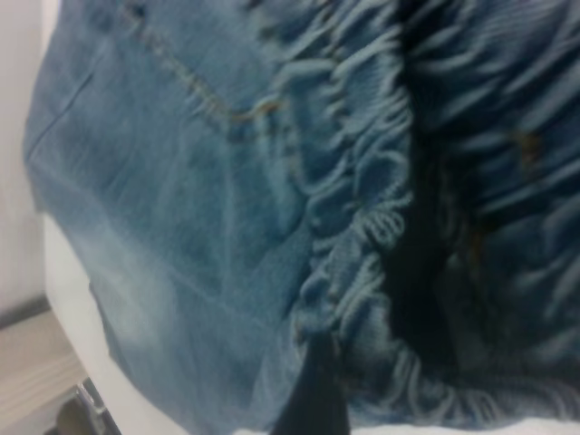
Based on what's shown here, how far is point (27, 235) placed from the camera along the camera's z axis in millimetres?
746

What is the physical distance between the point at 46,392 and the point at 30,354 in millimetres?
79

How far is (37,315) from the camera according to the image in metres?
1.009

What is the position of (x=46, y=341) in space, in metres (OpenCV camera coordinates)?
(-0.424, 0.210, 0.987)

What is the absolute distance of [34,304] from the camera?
97.6 cm

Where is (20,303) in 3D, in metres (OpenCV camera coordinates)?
(-0.447, 0.135, 0.937)

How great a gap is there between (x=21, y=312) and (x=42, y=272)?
152 millimetres

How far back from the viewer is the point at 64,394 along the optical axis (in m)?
1.023

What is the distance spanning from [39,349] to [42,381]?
0.055 metres

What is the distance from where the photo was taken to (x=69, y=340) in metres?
1.012

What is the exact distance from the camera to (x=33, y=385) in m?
0.960

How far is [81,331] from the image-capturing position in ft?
2.690

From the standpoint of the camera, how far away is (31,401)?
0.970m

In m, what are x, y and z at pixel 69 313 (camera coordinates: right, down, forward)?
(-0.334, 0.139, 0.857)

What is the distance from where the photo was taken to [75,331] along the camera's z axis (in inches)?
34.01
